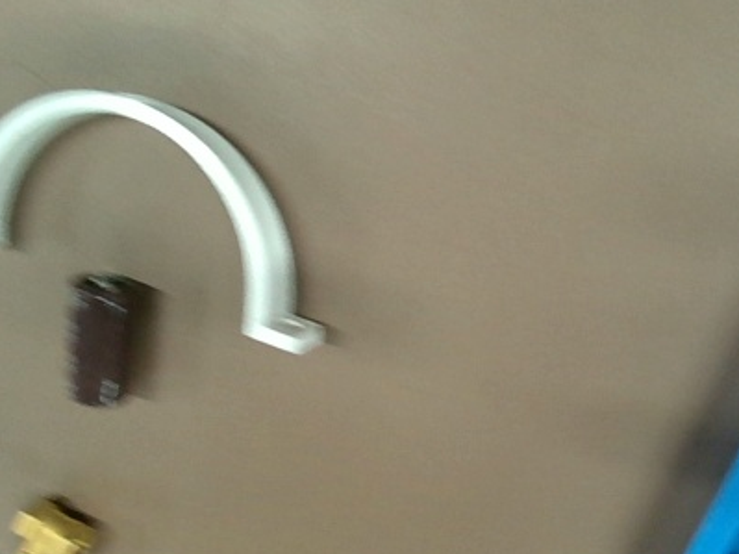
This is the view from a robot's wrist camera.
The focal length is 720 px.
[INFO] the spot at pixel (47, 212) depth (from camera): 37.3 cm.
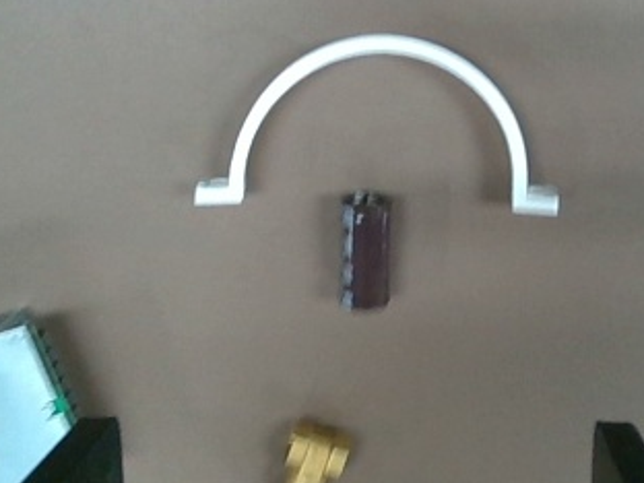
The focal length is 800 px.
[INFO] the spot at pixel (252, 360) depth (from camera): 49.2 cm.
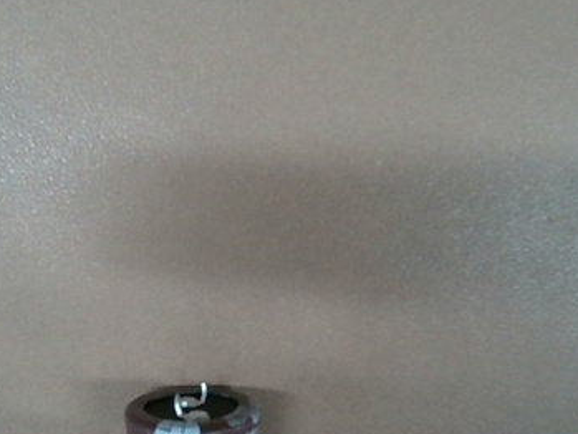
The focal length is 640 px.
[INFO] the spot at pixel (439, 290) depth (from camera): 15.7 cm.
